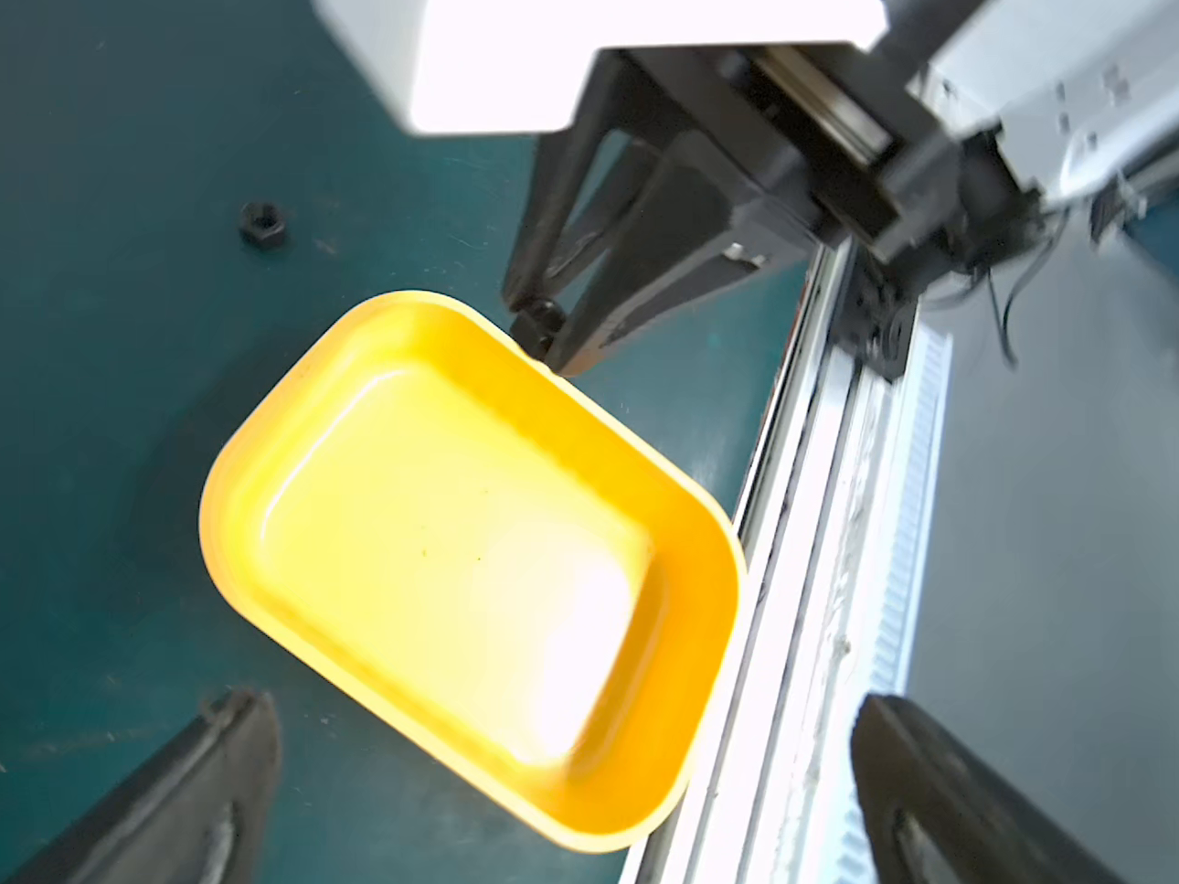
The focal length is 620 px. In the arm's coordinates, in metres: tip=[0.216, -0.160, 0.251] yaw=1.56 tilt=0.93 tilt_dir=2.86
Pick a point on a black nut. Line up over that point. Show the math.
Black nut: pixel (260, 214)
Going straight down, the gripper lands at: (400, 689)
Gap right in the picture ≈ -0.103 m
Gap up in the picture ≈ 0.232 m
Picture right, in the arm's axes = (cos(yaw), sin(yaw)) = (cos(1.56), sin(1.56)) = (0.011, 1.000)
Picture up, in the arm's axes = (-sin(yaw), cos(yaw)) = (-1.000, 0.011)
Move = gap right × picture right + gap up × picture up = -0.103 × (0.011, 1.000) + 0.232 × (-1.000, 0.011) = (-0.233, -0.100) m
Goal = tip + move = (0.216, -0.160) + (-0.233, -0.100) = (-0.017, -0.260) m
Length of the move = √((-0.233)² + (-0.100)²) = 0.254 m
Lined up to begin with (within 0.02 m)? 0.254 ≥ 0.02, so no
